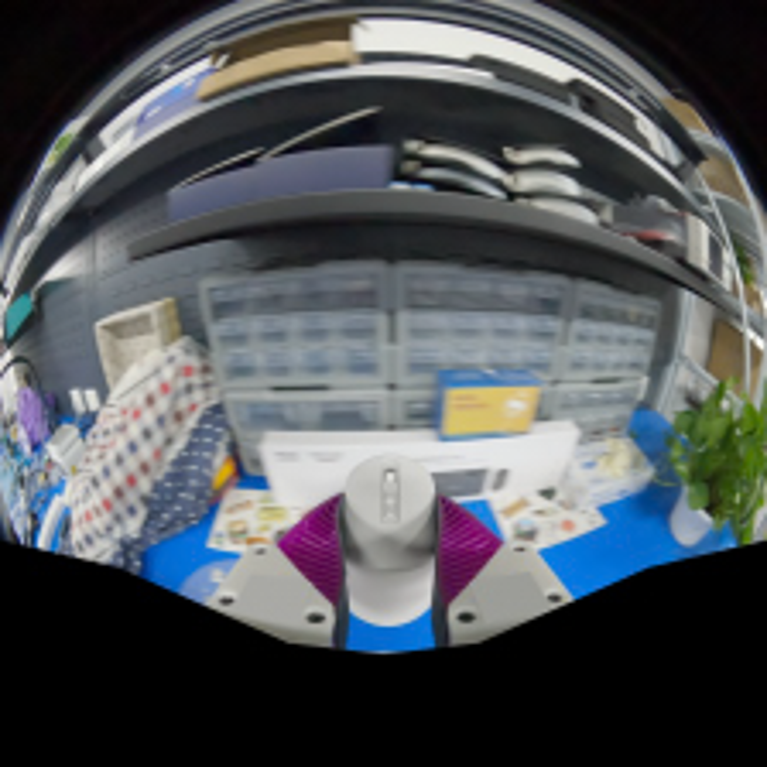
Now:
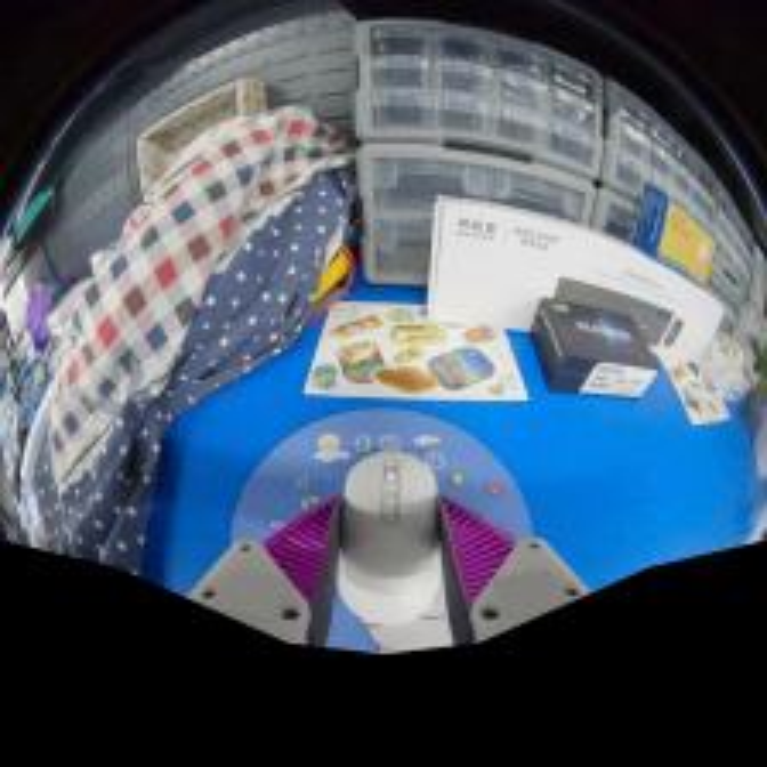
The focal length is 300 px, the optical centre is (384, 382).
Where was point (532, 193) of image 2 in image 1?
[335, 413]
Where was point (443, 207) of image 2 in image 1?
[265, 445]
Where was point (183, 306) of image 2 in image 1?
[143, 497]
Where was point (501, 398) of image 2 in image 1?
hidden
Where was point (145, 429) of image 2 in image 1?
[131, 553]
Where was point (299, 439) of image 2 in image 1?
[204, 570]
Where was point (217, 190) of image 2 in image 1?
[148, 432]
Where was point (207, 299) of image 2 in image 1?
[154, 494]
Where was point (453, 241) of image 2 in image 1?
[275, 464]
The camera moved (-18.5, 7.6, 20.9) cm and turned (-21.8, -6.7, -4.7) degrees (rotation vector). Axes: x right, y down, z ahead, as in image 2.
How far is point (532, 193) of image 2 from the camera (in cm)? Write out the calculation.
Match in image 1: (335, 413)
Lens distortion: too large to triangulate
Depth by eye ≈ 25.5 cm
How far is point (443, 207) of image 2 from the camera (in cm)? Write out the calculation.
Match in image 1: (265, 445)
Lens distortion: too large to triangulate
Depth by eye ≈ 23.9 cm
